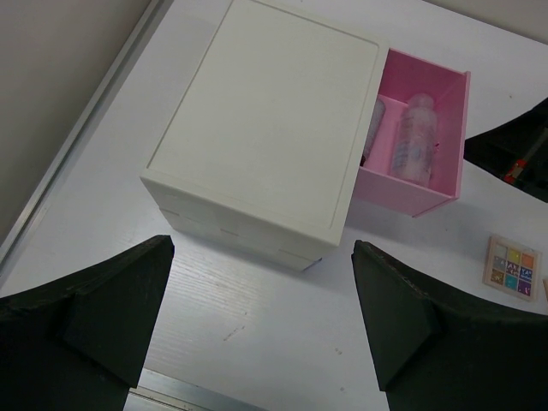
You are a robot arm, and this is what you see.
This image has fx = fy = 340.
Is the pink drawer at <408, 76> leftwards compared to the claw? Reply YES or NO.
NO
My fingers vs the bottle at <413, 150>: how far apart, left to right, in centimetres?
15 cm to the right
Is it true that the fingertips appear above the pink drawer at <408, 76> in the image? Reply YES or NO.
NO
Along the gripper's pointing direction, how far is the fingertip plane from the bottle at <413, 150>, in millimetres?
about 194 mm
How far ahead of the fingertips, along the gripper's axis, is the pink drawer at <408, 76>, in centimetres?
about 27 cm
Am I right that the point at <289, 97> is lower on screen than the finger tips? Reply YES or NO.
NO
